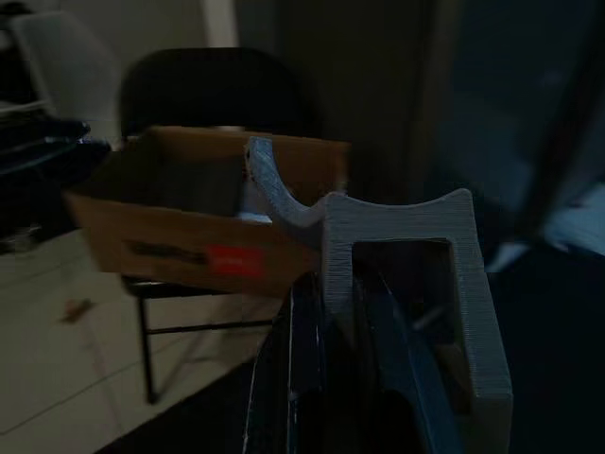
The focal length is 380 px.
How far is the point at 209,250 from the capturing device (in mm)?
640

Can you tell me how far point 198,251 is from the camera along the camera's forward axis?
2.124 ft

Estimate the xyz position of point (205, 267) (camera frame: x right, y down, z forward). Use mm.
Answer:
(-167, 83, 668)

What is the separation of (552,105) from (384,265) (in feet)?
3.718

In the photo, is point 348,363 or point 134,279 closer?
point 348,363

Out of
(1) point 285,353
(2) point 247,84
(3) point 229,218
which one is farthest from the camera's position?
(2) point 247,84

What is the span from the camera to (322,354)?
7.3 centimetres

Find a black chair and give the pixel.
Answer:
[217,89]

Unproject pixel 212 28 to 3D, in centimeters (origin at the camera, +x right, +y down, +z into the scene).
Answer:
(-23.7, -50.3, 102.2)

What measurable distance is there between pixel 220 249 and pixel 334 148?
1.168 feet

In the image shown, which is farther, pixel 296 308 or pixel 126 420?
pixel 126 420

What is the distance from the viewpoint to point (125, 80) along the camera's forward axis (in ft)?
2.862

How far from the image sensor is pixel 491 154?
3.010 ft

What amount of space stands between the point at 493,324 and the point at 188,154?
2.932 ft

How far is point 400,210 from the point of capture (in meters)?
0.097

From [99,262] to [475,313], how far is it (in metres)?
0.769

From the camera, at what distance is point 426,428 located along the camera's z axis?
6.0 centimetres

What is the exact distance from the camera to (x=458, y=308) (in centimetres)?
9.2
